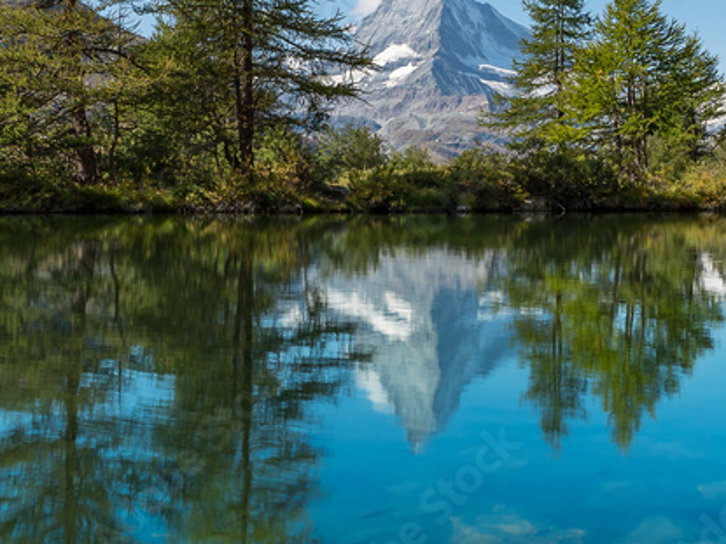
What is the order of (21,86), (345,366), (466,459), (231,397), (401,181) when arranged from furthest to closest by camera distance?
(401,181) → (21,86) → (345,366) → (231,397) → (466,459)

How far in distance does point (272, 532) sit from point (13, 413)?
7.35ft

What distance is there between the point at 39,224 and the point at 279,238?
588 centimetres

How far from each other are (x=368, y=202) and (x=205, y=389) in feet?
74.3

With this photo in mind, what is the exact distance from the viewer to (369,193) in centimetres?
2847

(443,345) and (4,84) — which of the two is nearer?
(443,345)

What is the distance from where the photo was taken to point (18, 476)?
4204 mm

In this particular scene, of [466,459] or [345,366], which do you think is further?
[345,366]

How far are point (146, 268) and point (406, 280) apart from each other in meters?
3.68

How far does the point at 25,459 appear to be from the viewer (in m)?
4.46

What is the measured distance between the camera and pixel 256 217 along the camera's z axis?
24960 millimetres

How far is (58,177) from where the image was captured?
23819 millimetres

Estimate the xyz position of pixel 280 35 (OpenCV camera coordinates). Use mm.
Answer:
(-2520, -7116, 26221)

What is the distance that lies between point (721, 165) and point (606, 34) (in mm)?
7145

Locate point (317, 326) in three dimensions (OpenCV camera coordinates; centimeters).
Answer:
(-47, 52, 867)

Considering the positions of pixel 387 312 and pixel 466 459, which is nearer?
pixel 466 459

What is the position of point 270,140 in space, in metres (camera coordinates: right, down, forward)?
(-2.94, -4.11, 27.29)

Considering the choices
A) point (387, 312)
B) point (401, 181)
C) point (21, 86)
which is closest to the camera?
point (387, 312)

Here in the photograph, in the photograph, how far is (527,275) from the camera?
43.2 ft

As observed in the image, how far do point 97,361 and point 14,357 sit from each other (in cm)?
65

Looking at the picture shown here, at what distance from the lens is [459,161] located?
31126mm

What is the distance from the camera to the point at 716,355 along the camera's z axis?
786 cm

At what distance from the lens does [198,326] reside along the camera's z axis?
8.25 meters
